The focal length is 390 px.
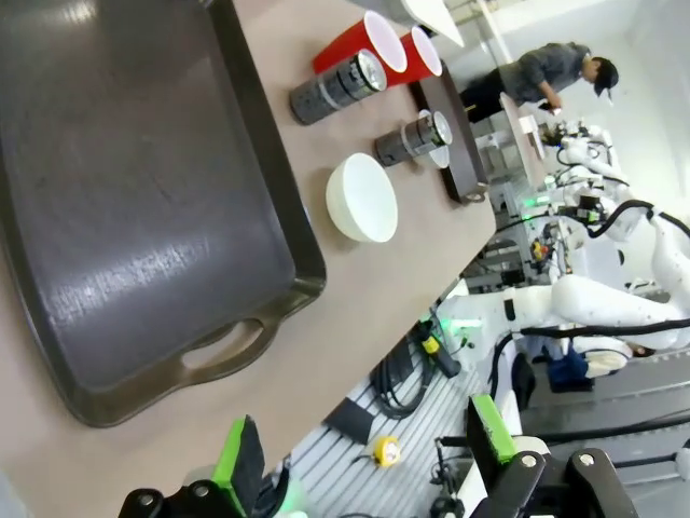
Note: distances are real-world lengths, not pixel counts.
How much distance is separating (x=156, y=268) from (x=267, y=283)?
0.395 ft

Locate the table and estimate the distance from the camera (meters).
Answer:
[388, 297], 0.553 meters

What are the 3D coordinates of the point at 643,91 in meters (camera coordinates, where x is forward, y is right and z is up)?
(3.127, 3.329, 1.937)

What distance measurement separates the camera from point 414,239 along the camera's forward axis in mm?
652

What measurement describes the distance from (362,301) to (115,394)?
0.327m

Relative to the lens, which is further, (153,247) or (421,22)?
(421,22)

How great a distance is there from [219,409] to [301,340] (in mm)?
122

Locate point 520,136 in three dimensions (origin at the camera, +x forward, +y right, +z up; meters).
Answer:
(2.152, 1.079, 0.789)

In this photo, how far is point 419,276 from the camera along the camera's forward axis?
0.641m

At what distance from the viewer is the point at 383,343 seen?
0.522 meters

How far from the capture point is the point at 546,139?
8.551 feet

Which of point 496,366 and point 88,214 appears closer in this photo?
point 88,214

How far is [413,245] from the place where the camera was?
64.3 cm

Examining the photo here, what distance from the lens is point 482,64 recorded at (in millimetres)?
3543

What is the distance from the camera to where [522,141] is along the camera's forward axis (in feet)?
7.164

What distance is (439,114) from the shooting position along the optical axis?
1.811 feet

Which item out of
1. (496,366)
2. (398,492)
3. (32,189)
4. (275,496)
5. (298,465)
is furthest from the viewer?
(496,366)

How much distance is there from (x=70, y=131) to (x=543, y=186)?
9.869 ft
